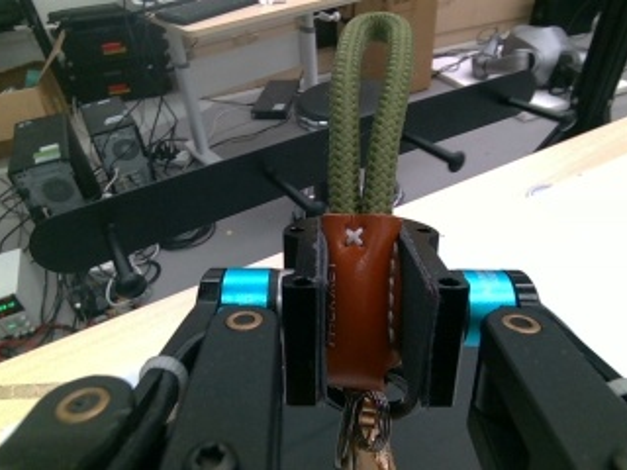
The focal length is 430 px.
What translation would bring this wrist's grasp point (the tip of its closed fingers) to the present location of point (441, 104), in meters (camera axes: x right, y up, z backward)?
(0.052, 0.070, -0.095)

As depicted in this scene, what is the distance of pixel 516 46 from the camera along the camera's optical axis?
84.70 inches

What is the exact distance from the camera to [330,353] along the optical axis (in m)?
0.092

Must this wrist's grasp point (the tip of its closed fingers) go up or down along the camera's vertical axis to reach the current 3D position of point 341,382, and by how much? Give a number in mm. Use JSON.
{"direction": "down", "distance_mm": 26}

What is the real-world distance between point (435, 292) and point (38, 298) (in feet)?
4.579

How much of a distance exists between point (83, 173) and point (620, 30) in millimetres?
1642

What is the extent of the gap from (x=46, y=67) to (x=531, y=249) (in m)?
2.303

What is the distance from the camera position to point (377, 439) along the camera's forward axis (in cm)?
9.0

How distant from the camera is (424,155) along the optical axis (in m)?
1.830

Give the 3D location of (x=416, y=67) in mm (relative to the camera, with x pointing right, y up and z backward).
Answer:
(529, 863, -2174)

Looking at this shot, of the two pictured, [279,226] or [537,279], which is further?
[279,226]

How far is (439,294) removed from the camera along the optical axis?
2.88 inches

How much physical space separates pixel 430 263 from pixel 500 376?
2.5 cm

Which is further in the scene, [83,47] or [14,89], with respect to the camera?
[83,47]

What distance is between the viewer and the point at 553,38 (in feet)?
6.720

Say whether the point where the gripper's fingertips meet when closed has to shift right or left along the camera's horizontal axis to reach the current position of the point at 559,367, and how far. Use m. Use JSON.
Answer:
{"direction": "right", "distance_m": 0.023}

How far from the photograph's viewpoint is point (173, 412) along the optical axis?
0.060 meters

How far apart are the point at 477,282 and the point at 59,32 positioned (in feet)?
8.932

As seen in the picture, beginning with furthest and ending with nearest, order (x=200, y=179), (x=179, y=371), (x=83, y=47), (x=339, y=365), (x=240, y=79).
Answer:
1. (x=83, y=47)
2. (x=240, y=79)
3. (x=200, y=179)
4. (x=339, y=365)
5. (x=179, y=371)

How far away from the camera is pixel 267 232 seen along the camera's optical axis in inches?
58.15

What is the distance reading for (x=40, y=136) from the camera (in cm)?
135.0

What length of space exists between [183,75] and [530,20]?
2.627m

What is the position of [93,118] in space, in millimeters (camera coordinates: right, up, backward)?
(-775, 410, -1482)

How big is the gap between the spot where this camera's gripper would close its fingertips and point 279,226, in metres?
1.396

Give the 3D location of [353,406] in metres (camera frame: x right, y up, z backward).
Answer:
(0.009, -0.038, -0.093)

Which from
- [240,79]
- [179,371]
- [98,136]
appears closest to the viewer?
[179,371]

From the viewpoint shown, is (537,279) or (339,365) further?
(537,279)
